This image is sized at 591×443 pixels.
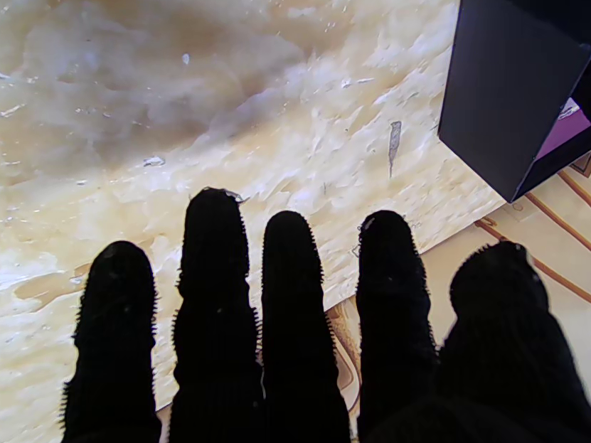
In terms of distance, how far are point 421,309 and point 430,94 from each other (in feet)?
0.636

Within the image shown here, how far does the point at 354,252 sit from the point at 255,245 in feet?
0.426

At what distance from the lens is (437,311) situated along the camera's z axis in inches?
18.31

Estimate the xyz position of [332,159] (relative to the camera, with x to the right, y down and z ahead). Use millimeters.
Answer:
(25, -41, 254)

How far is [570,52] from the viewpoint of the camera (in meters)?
0.160

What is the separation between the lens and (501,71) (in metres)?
0.201

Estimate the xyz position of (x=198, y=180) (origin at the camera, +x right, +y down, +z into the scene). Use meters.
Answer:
(-0.051, -0.022, 0.212)

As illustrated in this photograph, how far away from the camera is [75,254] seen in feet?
0.695

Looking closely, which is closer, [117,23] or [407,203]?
[117,23]

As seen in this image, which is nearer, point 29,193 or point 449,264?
point 29,193

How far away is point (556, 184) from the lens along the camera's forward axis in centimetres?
55.3

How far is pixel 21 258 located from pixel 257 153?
0.126 metres

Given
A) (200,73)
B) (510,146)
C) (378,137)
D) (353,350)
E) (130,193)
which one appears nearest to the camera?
(200,73)

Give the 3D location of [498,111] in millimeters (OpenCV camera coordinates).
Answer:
(119, -64, 219)

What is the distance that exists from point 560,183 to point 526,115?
1.461 feet

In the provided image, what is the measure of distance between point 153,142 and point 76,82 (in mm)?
41

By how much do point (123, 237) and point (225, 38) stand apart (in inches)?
4.72

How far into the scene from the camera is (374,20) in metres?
0.188

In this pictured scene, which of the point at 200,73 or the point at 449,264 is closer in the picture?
the point at 200,73

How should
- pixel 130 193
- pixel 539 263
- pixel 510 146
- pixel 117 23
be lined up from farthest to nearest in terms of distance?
pixel 539 263 > pixel 510 146 > pixel 130 193 > pixel 117 23

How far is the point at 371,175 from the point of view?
293mm

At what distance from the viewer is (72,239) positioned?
0.203 metres

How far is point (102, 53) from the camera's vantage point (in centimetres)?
14.5
